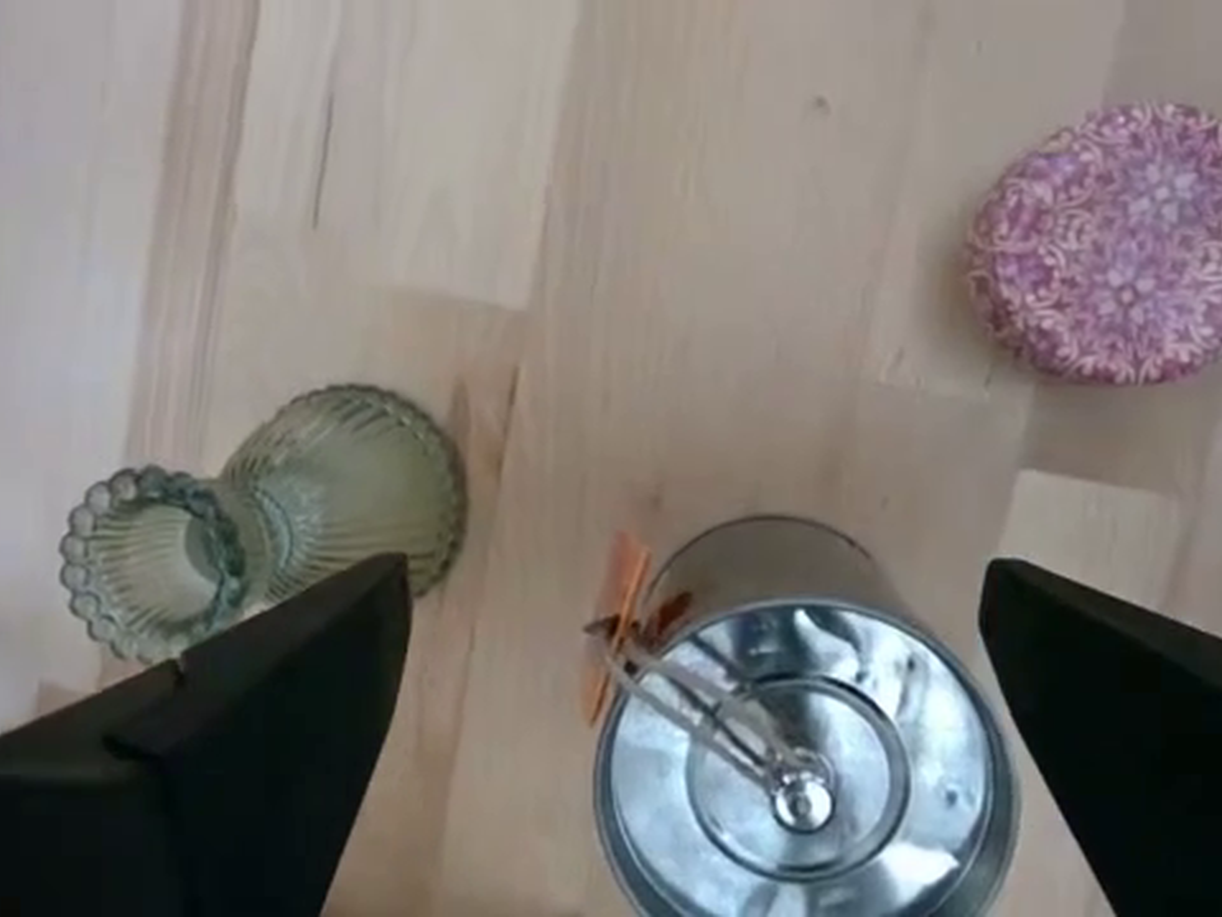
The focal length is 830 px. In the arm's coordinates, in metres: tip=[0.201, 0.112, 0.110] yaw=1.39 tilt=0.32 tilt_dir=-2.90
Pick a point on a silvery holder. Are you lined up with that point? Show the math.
Silvery holder: at (800, 742)
Where the gripper would land: (724, 491)
Gap right in the image ~ 0.016 m
Gap up in the image ~ -0.037 m
Image right, in the arm's axes = (cos(yaw), sin(yaw)) = (cos(1.39), sin(1.39)) = (0.180, 0.984)
Image up, in the arm's axes = (-sin(yaw), cos(yaw)) = (-0.984, 0.180)
Move = gap right * image right + gap up * image up = 0.016 * (0.180, 0.984) + (-0.037) * (-0.984, 0.180) = (0.039, 0.009) m
Target = tip + move = (0.201, 0.112) + (0.039, 0.009) = (0.240, 0.121) m
Distance to move = sqrt(0.039**2 + 0.009**2) = 0.040 m
Lined up (within 0.02 m)? 0.040 >= 0.02, so no
